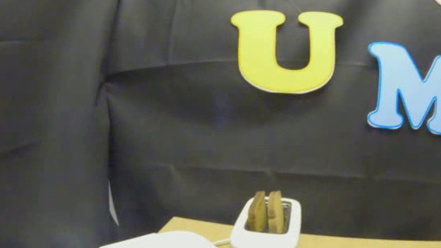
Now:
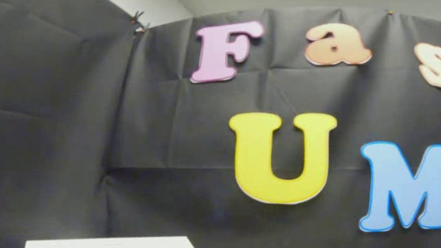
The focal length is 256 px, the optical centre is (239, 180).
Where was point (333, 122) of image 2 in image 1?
[339, 21]
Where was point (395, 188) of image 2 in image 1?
[404, 88]
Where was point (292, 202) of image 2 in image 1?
[298, 92]
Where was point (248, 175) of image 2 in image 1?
[252, 65]
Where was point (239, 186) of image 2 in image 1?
[243, 76]
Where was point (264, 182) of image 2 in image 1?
[268, 71]
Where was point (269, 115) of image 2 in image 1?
[273, 12]
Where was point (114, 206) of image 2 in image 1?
[115, 111]
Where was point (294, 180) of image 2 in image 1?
[300, 70]
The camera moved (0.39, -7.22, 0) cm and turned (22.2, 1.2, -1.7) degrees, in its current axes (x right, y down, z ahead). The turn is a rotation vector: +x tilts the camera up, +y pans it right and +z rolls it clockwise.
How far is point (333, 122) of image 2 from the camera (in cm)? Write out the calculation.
Match in image 1: (339, 21)
Lens distortion: too large to triangulate
Depth by eye: about 80.0 cm
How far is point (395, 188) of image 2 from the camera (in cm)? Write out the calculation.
Match in image 1: (404, 88)
Lens distortion: too large to triangulate
Depth by eye: about 72.3 cm
